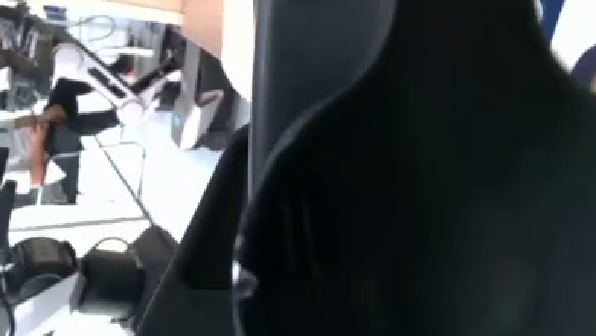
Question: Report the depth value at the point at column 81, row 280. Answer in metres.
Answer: 0.585

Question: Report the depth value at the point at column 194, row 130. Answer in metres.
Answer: 1.912

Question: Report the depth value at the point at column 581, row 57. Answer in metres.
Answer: 0.294

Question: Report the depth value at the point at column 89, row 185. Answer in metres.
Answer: 2.979

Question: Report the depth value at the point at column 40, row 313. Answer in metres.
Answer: 0.557

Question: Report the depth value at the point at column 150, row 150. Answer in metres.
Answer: 2.814

